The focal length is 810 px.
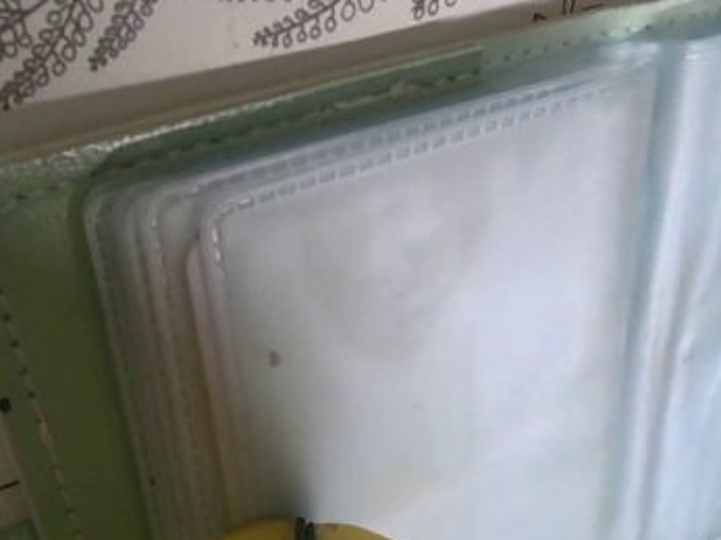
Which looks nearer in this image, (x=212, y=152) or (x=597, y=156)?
(x=212, y=152)

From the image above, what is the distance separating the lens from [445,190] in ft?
0.288

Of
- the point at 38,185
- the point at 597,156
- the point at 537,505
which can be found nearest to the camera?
the point at 38,185

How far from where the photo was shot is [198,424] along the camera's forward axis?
8.3 centimetres

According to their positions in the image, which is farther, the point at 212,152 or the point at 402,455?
the point at 402,455

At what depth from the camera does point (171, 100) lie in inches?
3.02

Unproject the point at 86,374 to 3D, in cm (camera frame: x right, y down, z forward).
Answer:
(-2.7, 1.1, 7.9)

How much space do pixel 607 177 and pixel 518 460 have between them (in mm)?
40

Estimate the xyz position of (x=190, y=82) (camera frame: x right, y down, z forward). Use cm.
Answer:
(-1.6, -1.8, 7.7)

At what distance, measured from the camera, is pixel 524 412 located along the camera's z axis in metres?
0.109

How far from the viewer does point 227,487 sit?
3.42 inches

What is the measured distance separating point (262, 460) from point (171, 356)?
0.68 inches

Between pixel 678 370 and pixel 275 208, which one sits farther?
pixel 678 370

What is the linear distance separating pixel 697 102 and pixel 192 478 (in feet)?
0.253

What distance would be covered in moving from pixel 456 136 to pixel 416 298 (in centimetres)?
1.8

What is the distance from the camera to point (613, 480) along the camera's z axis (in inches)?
5.12

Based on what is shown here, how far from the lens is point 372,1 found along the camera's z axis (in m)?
0.084

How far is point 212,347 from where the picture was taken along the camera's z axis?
0.079m

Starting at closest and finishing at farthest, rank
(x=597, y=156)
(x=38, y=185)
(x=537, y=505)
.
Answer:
1. (x=38, y=185)
2. (x=597, y=156)
3. (x=537, y=505)

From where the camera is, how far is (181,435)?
0.082 m

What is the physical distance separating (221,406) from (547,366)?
47 millimetres

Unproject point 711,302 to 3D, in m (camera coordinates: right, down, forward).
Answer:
(0.052, 0.005, 0.125)

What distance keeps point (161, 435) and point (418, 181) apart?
1.48 inches
